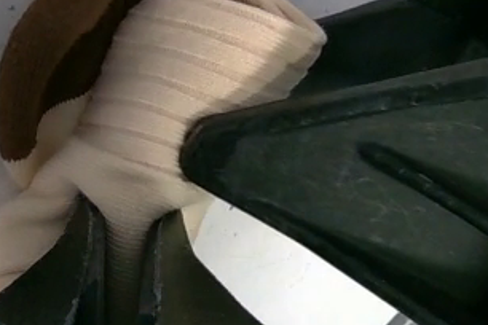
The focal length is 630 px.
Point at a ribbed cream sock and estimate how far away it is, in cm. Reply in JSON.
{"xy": [216, 43], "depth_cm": 13.4}
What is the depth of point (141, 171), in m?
0.13
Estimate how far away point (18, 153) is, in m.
0.15
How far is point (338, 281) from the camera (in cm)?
29.5
